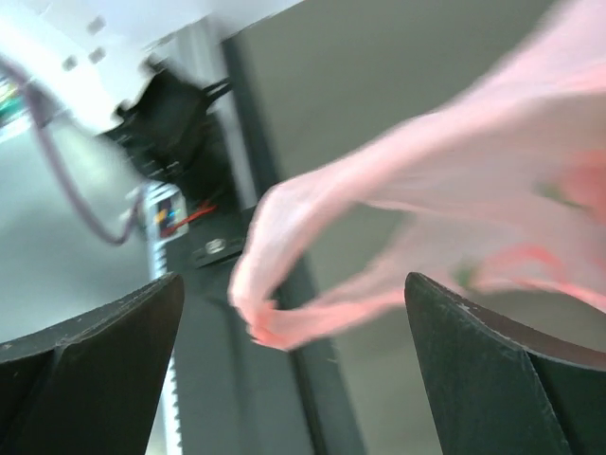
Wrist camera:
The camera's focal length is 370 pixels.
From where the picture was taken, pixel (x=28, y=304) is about 44.7 centimeters away.
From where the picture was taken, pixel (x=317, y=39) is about 48.9 centimeters away.
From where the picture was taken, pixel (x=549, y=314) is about 28.1 centimeters away.
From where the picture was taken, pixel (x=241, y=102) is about 48.5 centimeters away.
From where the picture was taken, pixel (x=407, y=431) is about 28.0 centimeters away.
